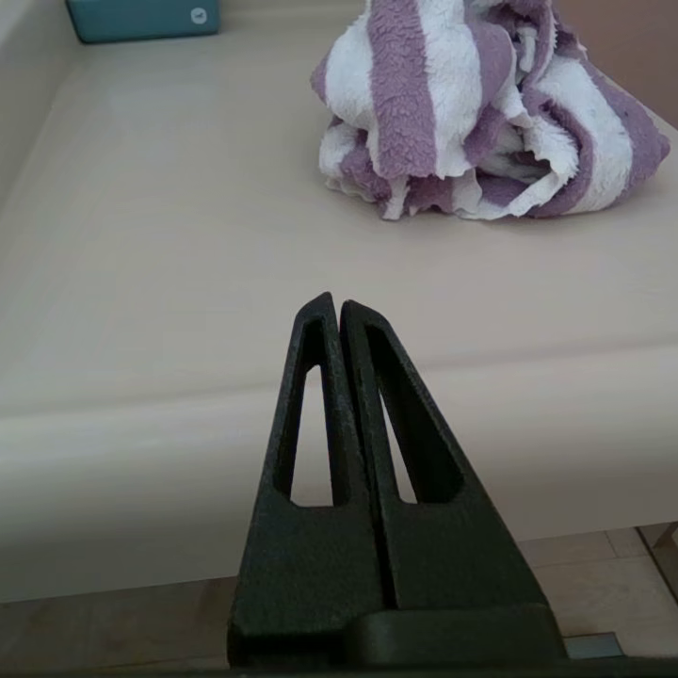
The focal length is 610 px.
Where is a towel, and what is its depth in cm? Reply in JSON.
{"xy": [476, 114], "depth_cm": 24.1}
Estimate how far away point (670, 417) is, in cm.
19.6
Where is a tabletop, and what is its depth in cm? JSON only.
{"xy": [165, 234], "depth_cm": 27.1}
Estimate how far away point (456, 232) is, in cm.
26.2
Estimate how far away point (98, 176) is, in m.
0.309
